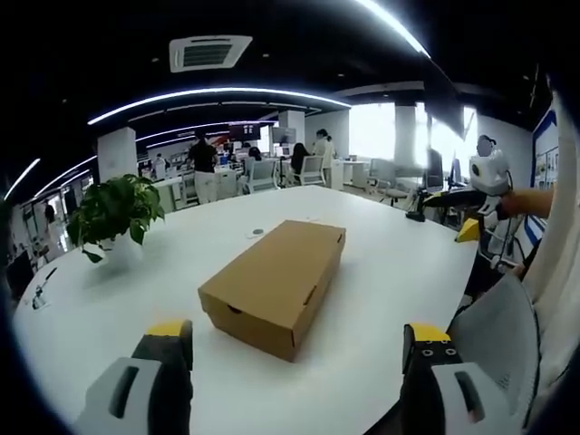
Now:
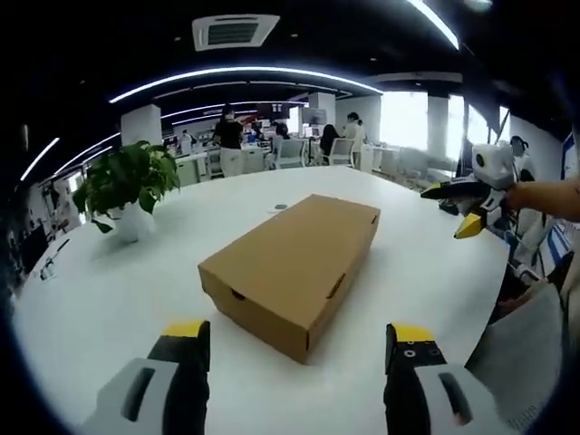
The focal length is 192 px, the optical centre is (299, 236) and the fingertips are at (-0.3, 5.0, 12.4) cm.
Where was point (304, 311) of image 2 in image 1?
[288, 315]
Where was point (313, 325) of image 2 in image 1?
[296, 325]
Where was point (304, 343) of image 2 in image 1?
[290, 341]
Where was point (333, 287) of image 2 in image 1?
[307, 296]
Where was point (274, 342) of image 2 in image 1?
[263, 346]
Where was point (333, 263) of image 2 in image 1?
[307, 278]
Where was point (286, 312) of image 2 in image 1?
[274, 317]
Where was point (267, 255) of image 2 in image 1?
[254, 277]
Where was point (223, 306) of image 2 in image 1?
[219, 322]
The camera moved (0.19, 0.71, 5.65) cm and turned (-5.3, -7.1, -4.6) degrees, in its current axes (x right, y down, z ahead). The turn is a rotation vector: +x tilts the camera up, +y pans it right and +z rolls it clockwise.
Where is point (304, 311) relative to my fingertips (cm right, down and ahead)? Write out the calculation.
Same point in image 1: (288, 315)
Lens distortion: too large to triangulate
Depth ≈ 15.7 cm
Right of the camera ≈ 0.5 cm
Down from the camera ≈ 6.4 cm
From the fingertips = (right, down, depth) − fingertips = (0.5, 6.4, 15.7) − (-0.3, 5.0, 12.4) = (0.8, 1.4, 3.3) cm
Is that point where the fingertips would close? no
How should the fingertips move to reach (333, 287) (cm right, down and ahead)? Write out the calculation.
Same point in image 1: (307, 296)
Lens distortion: small
Without the rotation = (307, 296) rotated by (5.3, 7.1, 4.6) degrees = (326, 279)
Shift in y = 279 − 287 = -8 px, too small to triangulate
Depth ≈ 18.1 cm
Right of the camera ≈ 3.3 cm
Down from the camera ≈ 5.0 cm
From the fingertips = (right, down, depth) − fingertips = (3.3, 5.0, 18.1) − (-0.3, 5.0, 12.4) = (3.6, 0.0, 5.7) cm
Is that point where the fingertips would close? no
